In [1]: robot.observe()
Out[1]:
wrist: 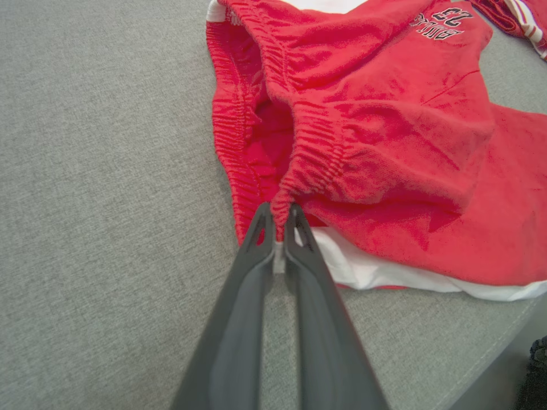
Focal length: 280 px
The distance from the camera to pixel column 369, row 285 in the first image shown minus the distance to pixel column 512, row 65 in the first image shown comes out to -12.1 cm.
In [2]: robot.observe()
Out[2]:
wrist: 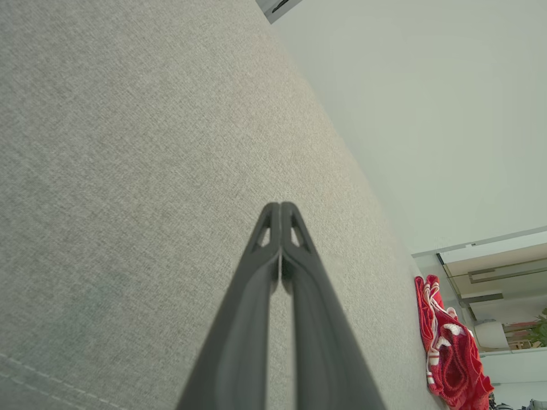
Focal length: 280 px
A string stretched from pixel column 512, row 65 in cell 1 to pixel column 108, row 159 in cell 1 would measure 37.3 cm.
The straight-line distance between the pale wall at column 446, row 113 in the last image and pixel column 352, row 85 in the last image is 24.1 cm.
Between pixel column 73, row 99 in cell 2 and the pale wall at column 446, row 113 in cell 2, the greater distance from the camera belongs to the pale wall at column 446, row 113 in cell 2.
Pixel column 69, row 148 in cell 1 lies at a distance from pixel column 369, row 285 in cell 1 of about 17.9 cm.
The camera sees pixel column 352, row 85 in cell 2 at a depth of 69.1 cm.
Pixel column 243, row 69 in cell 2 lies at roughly 25.0 cm from the camera.
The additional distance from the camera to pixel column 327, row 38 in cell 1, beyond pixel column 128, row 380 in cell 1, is 6.8 cm.
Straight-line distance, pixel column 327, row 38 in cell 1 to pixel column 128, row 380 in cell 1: 22.2 cm.
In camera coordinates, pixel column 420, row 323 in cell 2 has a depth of 46.3 cm.
